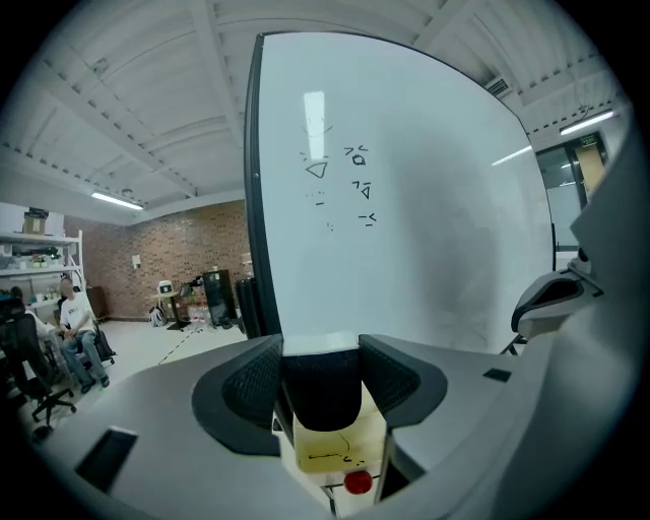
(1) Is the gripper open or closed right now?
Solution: It looks open.
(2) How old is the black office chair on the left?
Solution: Can't tell from the photo.
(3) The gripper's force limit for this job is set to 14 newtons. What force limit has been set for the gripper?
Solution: The gripper's force limit is set to 14 newtons.
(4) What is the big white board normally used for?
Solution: It is normally used for writing and drawing with dry-erase markers.
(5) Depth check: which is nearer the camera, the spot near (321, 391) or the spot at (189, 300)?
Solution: spot near (321, 391)
